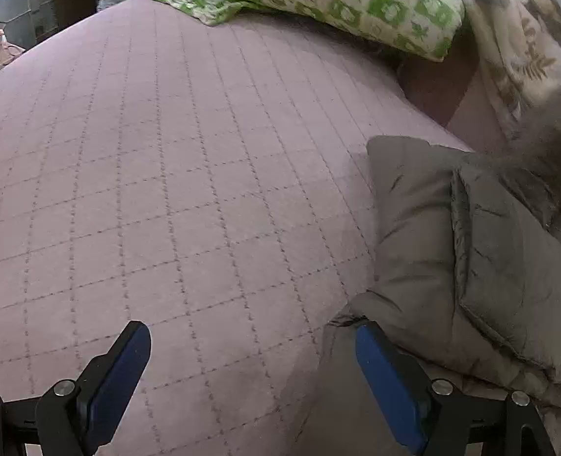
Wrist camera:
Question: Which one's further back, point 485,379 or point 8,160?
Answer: Point 8,160.

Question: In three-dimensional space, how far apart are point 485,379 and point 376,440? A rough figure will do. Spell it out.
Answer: Four inches.

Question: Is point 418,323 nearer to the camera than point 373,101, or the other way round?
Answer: Point 418,323.

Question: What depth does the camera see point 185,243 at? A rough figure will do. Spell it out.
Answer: Seven inches.

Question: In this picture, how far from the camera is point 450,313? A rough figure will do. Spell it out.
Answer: Six inches.

